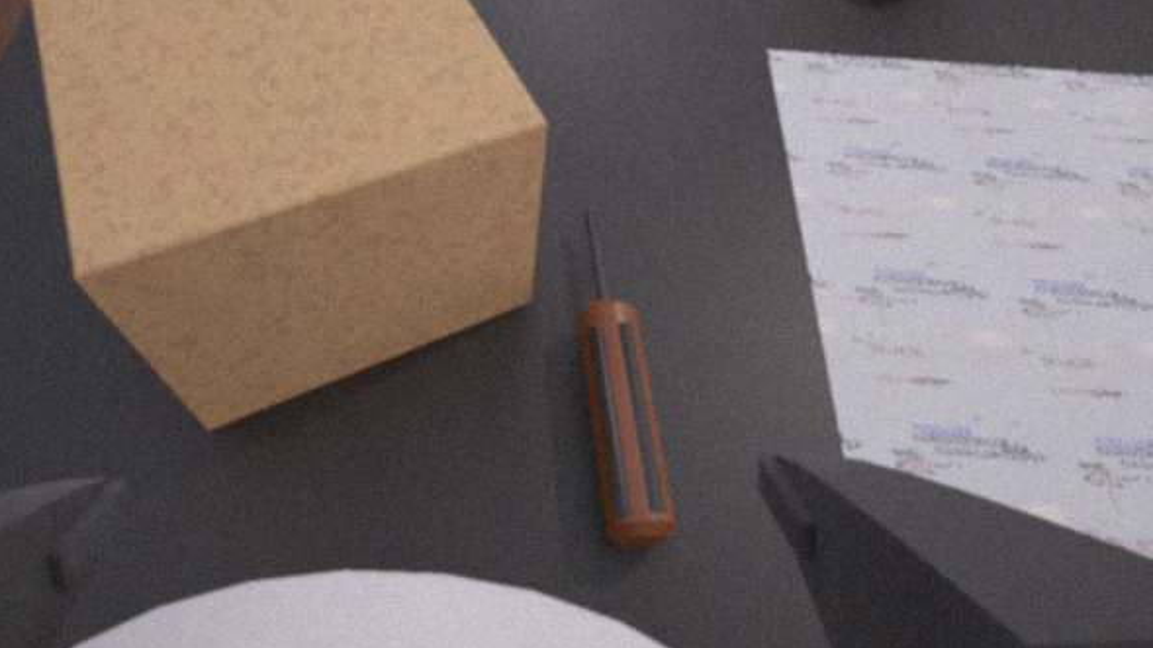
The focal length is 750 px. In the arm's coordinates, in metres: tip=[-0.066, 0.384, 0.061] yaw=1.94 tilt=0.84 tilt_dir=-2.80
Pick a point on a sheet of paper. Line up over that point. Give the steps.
Sheet of paper: pixel (983, 275)
Spot straight below the gripper: (466, 603)
Offset right in the picture ≈ 0.182 m
Offset up in the picture ≈ 0.099 m
Picture right, in the arm's axes = (cos(yaw), sin(yaw)) = (cos(1.94), sin(1.94)) = (-0.361, 0.933)
Picture up, in the arm's axes = (-sin(yaw), cos(yaw)) = (-0.933, -0.361)
Move = offset right × picture right + offset up × picture up = 0.182 × (-0.361, 0.933) + 0.099 × (-0.933, -0.361) = (-0.158, 0.134) m
Target = tip + move = (-0.066, 0.384) + (-0.158, 0.134) = (-0.224, 0.518) m
Distance to move = √((-0.158)² + 0.134²) = 0.207 m
Already lined up (within 0.02 m)? 0.207 ≥ 0.02, so no
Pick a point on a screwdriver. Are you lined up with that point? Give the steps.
Screwdriver: pixel (623, 417)
Spot straight below the gripper: (466, 603)
Offset right in the picture ≈ 0.044 m
Offset up in the picture ≈ 0.042 m
Picture right, in the arm's axes = (cos(yaw), sin(yaw)) = (cos(1.94), sin(1.94)) = (-0.361, 0.933)
Picture up, in the arm's axes = (-sin(yaw), cos(yaw)) = (-0.933, -0.361)
Move = offset right × picture right + offset up × picture up = 0.044 × (-0.361, 0.933) + 0.042 × (-0.933, -0.361) = (-0.055, 0.026) m
Target = tip + move = (-0.066, 0.384) + (-0.055, 0.026) = (-0.121, 0.410) m
Distance to move = √((-0.055)² + 0.026²) = 0.061 m
Lined up (within 0.02 m)? 0.061 ≥ 0.02, so no
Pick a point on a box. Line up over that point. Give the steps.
Box: pixel (282, 143)
Spot straight below the gripper: (466, 603)
Offset right in the picture ≈ -0.041 m
Offset up in the picture ≈ 0.083 m
Picture right, in the arm's axes = (cos(yaw), sin(yaw)) = (cos(1.94), sin(1.94)) = (-0.361, 0.933)
Picture up, in the arm's axes = (-sin(yaw), cos(yaw)) = (-0.933, -0.361)
Move = offset right × picture right + offset up × picture up = -0.041 × (-0.361, 0.933) + 0.083 × (-0.933, -0.361) = (-0.063, -0.068) m
Target = tip + move = (-0.066, 0.384) + (-0.063, -0.068) = (-0.129, 0.316) m
Distance to move = √((-0.063)² + (-0.068)²) = 0.093 m
Already lined up (within 0.02 m)? 0.093 ≥ 0.02, so no
